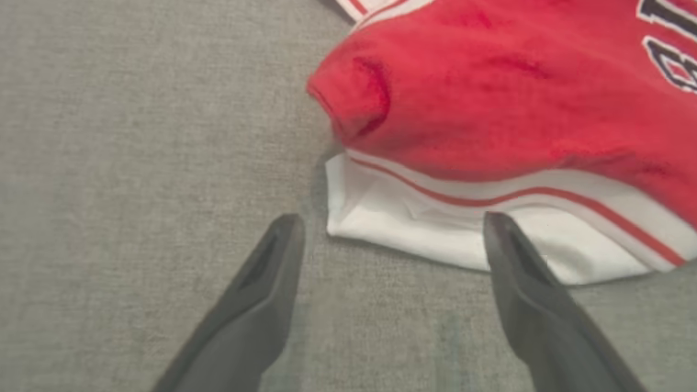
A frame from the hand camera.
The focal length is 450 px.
- Of point [157, 114] and point [23, 222], which sits deeper in the scene? Tell me briefly.
- Point [157, 114] is further away.
- What is the depth value of point [558, 267] in cm? Tell me briefly.
- It's 14.0cm away.
- What's the range from the camera to point [323, 211] in cm? Tell me briefly.
- 15.2cm.
- Looking at this photo, would you say point [660, 43] is nearer to the camera than point [570, 169]?
- no
- Please compute the straight-line distance between point [157, 114] and point [323, 211]. (Unit: cm) Tell me briefly.
- roughly 7.0cm
- Can you estimate how far point [404, 366] is from point [660, 43] in cm? Tell me briefly.
- Best guess: 16.3cm.
- What's the distance from my viewpoint to point [404, 366] in cm? Tell me briefly.
- About 13.1cm from the camera.
- Point [570, 169] and point [558, 267]: distance in cm? Tell me briefly.
- They're about 3.5cm apart.
